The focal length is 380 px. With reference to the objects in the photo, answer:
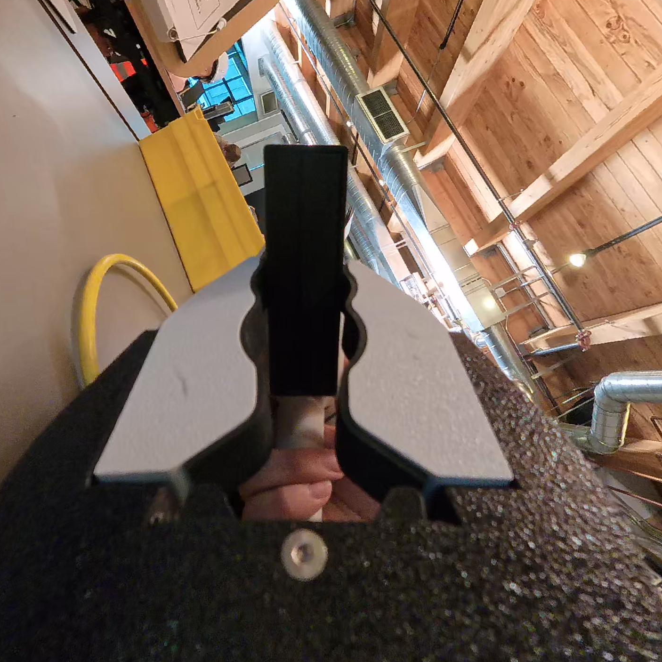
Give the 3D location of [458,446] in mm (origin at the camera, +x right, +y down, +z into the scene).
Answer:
(22, 20, 71)

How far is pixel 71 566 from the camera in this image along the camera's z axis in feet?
0.171

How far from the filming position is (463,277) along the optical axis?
4.007 metres

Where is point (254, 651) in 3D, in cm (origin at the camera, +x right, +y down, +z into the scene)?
(-0.9, 3.4, 4.4)

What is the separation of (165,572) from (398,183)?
14.671 ft

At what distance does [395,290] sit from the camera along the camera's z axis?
10.9 centimetres

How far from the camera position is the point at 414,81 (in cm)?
438.6

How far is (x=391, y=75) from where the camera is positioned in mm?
4579

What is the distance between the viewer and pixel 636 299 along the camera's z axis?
3241 millimetres

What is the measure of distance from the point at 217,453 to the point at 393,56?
17.532 ft

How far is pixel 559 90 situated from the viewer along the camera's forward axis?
2853 mm

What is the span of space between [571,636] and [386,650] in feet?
0.069

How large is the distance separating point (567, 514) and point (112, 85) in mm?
692

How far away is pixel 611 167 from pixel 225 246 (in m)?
3.420

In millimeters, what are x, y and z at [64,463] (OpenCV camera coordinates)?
(-45, 22, 63)

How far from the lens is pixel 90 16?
213.5cm

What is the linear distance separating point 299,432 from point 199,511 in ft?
0.501

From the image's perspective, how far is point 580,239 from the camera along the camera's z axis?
342.3cm
